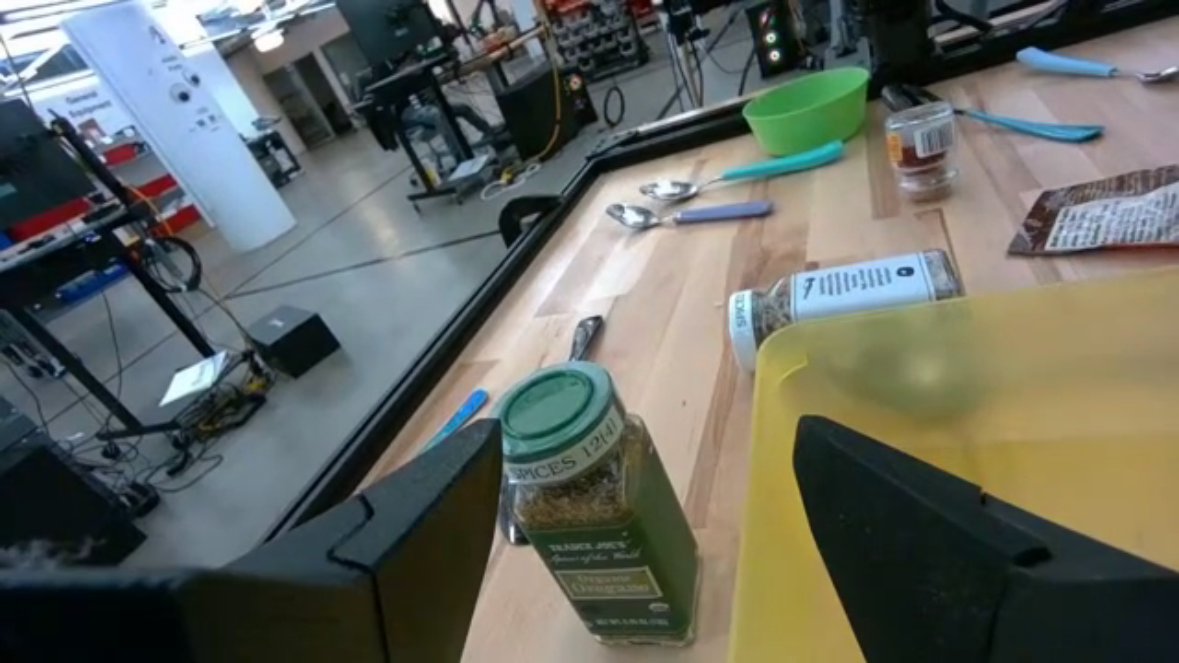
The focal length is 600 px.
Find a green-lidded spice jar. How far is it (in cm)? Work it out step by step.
Position in the image: (590, 498)
Opposite edges: (528, 542), (669, 483)
Apparent span = √((669 − 528)² + (542 − 483)²) = 153 px
Real span ≈ 5.4 cm
Depth = focal length × real span ÷ apparent span = 600 × 5.4 ÷ 153 = 21.2 cm
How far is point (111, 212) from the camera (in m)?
2.718
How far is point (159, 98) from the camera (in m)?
4.505
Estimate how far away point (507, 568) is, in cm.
28.4
